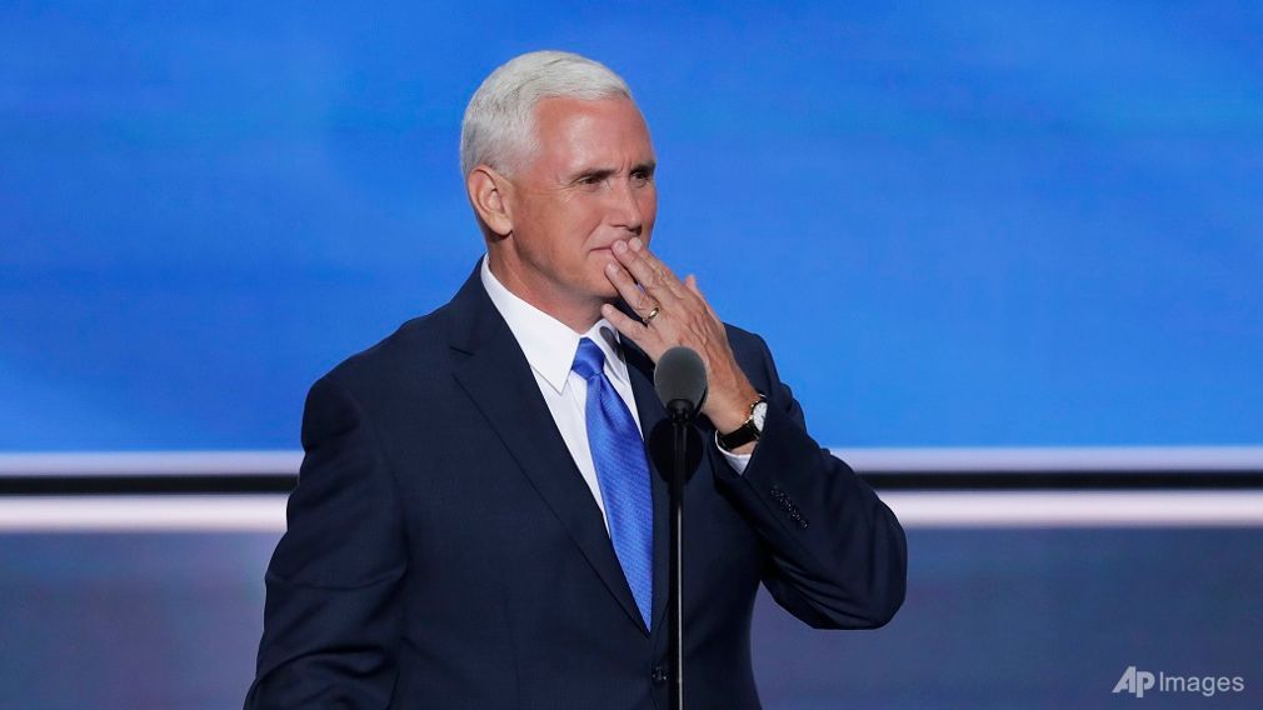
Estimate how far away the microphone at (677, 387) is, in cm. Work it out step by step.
Opposite edges: (681, 346), (681, 419)
Real size parallel to the image plane ~ 6.4 cm
Apparent size = 419 - 346 = 73 px
Focal length ~ 13410 px
Depth = focal length * real size / apparent size = 13410 * 6.4 / 73 = 1175.7 cm
